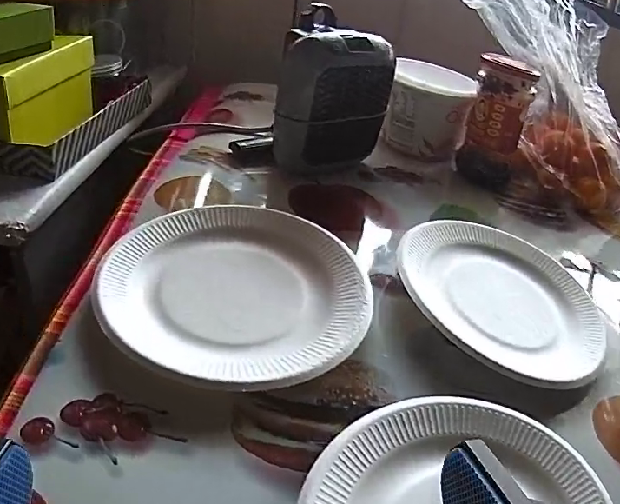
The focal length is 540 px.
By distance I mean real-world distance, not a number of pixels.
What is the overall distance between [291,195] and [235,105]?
220 millimetres

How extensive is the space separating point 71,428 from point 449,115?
1.561 feet

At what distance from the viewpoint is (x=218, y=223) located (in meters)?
0.39

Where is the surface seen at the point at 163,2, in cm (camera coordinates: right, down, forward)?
(-20.5, -37.8, 71.5)

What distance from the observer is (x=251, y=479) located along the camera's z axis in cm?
24.0

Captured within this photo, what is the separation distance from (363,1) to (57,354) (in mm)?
662

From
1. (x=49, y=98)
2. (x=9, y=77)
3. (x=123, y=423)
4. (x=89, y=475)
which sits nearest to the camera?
(x=89, y=475)

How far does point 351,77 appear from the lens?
44.8 centimetres

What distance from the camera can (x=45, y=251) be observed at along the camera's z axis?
0.47m

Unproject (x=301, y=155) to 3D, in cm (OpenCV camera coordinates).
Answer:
(-0.6, -8.7, 47.6)

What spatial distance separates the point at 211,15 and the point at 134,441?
2.219 ft

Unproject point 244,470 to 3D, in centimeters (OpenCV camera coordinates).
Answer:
(-3.0, 10.6, 24.4)

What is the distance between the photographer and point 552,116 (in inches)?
21.95

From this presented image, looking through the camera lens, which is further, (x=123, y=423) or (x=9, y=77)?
(x=9, y=77)

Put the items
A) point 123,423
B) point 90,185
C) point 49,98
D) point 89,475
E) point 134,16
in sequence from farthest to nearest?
point 134,16, point 90,185, point 49,98, point 123,423, point 89,475

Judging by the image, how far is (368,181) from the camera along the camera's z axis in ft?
1.68

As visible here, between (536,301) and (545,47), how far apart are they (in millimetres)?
332

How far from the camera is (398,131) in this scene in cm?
58.2

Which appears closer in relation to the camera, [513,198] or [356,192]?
[356,192]

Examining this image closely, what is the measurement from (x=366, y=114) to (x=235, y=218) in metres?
0.17

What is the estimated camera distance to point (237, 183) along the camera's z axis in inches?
18.53

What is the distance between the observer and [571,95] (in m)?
0.56

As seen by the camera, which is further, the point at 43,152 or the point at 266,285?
the point at 43,152
